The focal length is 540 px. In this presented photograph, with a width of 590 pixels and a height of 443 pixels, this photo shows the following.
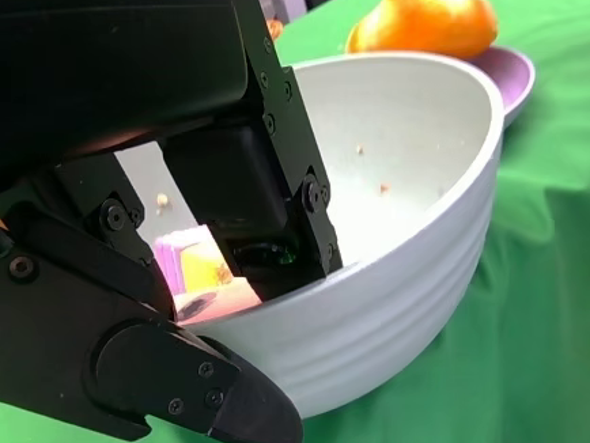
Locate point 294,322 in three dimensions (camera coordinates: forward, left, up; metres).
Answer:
(0.131, 0.000, -0.025)

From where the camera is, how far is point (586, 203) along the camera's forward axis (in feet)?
0.954

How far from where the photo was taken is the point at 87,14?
0.064 m

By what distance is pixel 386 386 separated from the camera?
8.65 inches

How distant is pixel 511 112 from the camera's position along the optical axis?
33.3 cm

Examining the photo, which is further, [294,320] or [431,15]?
[431,15]

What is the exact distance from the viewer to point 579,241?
28.9 cm

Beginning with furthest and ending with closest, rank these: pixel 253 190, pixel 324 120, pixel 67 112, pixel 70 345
pixel 324 120
pixel 253 190
pixel 70 345
pixel 67 112

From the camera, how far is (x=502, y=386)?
0.245 metres

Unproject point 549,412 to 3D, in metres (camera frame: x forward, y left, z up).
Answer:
(0.271, -0.128, -0.096)

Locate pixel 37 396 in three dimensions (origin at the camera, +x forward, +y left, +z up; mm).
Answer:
(81, 41, -28)

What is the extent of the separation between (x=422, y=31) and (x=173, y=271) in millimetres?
236

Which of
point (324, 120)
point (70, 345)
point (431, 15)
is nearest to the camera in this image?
point (70, 345)

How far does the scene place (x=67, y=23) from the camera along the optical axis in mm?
62

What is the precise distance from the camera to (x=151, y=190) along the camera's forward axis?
27.8 cm

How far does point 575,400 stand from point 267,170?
0.252 metres

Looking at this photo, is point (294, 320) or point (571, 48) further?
point (571, 48)

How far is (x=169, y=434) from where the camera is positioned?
0.743ft

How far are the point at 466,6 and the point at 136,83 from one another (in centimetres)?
34.9

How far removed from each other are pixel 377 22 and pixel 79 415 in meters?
0.345

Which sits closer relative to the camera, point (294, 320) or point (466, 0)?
point (294, 320)

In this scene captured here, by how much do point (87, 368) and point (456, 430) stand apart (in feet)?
0.563

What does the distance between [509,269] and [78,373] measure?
226mm
